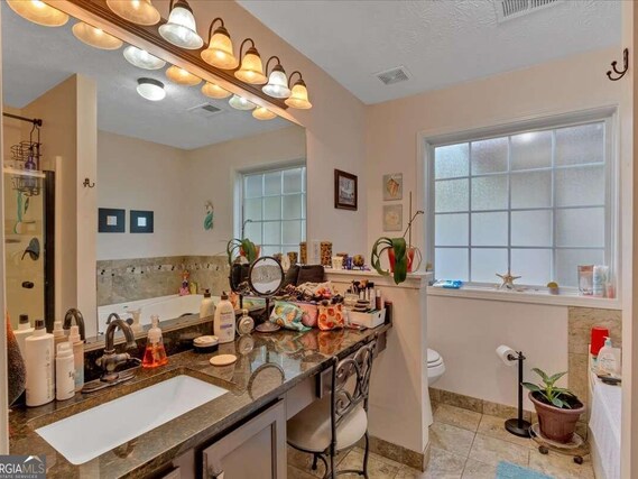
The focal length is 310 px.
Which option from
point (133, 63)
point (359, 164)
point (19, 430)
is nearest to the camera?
point (19, 430)

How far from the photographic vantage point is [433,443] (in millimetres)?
1994

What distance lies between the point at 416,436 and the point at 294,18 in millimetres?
2538

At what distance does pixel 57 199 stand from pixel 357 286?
1.39 m

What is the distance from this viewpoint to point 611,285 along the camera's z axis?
198 centimetres

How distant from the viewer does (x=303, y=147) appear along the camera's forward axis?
2.13 m

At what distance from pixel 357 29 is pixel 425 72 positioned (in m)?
0.72

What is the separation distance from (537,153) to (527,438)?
80.8 inches

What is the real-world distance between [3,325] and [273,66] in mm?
1911

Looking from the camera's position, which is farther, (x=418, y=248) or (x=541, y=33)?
(x=418, y=248)

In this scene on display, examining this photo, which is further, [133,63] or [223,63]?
[223,63]

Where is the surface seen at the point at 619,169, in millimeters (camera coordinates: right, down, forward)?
(1998, -461, 1942)

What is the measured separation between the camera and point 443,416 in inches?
90.5

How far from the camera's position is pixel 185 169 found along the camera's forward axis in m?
1.52

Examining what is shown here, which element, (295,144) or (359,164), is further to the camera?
(359,164)

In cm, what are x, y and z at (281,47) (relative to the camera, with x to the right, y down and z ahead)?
(-23, -123, 198)

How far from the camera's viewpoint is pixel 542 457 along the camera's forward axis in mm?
1818

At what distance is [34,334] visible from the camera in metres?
0.95

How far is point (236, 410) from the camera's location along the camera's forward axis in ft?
2.92

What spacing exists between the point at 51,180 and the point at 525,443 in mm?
2860

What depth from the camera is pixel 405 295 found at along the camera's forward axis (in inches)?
69.2

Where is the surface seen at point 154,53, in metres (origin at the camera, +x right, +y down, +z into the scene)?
(-0.69, -0.78, 1.33)

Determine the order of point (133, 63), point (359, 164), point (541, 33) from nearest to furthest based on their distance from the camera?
1. point (133, 63)
2. point (541, 33)
3. point (359, 164)
